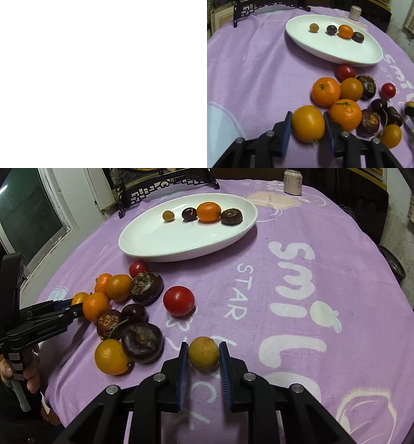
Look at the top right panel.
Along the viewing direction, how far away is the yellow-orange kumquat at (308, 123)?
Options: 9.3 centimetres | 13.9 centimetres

9.3 centimetres

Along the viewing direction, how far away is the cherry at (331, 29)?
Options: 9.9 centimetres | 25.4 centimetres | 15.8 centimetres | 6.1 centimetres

25.4 centimetres

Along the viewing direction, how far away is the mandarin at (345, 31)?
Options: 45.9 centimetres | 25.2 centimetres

25.2 centimetres

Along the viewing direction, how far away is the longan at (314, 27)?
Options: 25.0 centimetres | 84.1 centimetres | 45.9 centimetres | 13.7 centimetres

25.0 centimetres

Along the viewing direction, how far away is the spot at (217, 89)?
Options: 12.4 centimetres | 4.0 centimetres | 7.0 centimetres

12.4 centimetres

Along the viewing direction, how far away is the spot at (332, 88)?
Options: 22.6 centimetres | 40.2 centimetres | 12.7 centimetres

12.7 centimetres

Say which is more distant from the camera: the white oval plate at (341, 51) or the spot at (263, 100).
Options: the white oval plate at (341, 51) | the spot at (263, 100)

the white oval plate at (341, 51)

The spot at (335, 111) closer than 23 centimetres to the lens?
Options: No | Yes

Yes

